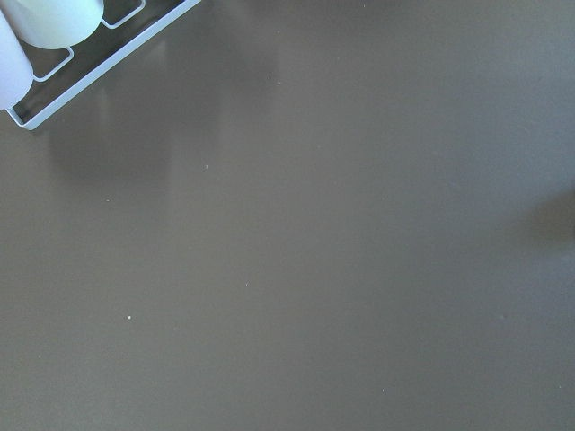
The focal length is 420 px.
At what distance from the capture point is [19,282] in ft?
1.337

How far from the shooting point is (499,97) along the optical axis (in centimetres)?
42.0

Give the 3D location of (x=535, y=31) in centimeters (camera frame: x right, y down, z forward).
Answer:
(25.2, -19.0, 42.3)

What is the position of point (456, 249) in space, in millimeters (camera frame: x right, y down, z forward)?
(166, 31, 412)

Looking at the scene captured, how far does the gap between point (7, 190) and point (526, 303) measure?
52.4 centimetres

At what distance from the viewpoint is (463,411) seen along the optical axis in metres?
0.404

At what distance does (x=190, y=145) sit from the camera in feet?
1.362

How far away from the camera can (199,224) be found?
41.1 centimetres

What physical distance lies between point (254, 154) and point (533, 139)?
27.9 centimetres

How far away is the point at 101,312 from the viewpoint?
40.7cm

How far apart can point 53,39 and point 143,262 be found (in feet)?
0.675

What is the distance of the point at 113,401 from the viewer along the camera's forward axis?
403mm

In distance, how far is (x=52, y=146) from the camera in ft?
1.359

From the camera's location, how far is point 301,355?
40.6 cm

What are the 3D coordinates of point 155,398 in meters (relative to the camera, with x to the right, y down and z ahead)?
(-0.127, 0.174, 0.403)

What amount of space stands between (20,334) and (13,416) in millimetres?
79

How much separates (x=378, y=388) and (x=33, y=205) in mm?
382

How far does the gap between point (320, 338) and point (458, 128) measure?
24.9cm
